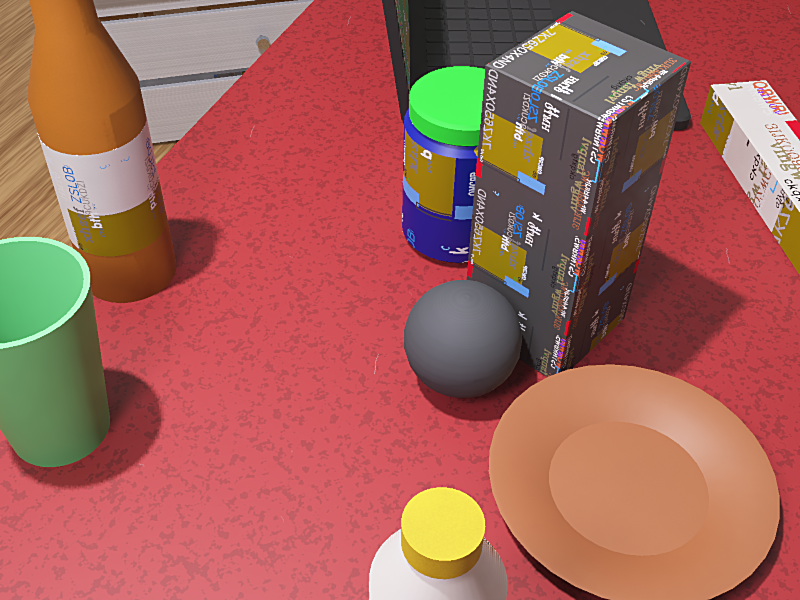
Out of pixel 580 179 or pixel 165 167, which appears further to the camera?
pixel 165 167

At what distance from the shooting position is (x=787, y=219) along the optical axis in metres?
0.643

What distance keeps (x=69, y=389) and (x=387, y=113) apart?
0.371m

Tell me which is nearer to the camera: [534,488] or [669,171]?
[534,488]

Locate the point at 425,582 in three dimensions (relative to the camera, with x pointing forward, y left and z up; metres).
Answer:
(0.349, -0.009, -0.102)

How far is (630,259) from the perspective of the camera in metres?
0.557

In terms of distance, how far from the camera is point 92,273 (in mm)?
596

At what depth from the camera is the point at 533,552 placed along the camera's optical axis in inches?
18.66

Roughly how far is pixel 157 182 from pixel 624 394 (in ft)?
0.986

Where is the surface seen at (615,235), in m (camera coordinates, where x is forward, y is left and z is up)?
(0.517, -0.115, 0.034)

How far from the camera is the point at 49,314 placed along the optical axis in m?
0.520

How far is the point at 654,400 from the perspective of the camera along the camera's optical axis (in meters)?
0.547

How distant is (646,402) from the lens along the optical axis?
1.793 feet

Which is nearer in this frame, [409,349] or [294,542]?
[294,542]

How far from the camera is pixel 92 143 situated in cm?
52.4

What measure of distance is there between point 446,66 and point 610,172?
348 millimetres

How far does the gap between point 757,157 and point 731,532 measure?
29.6 centimetres
